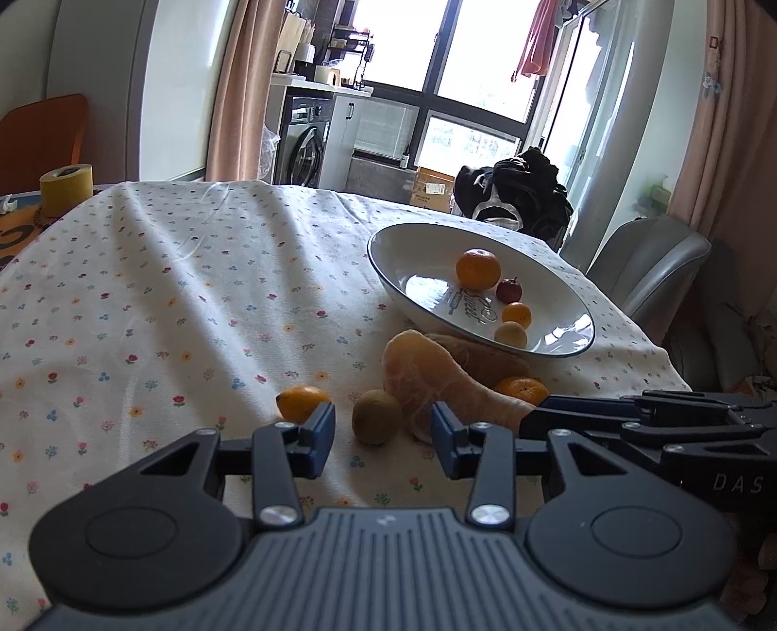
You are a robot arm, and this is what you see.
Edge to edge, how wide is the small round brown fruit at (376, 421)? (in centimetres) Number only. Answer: 2.5
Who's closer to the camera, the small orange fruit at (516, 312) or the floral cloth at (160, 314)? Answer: floral cloth
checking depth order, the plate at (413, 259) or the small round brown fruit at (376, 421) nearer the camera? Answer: small round brown fruit
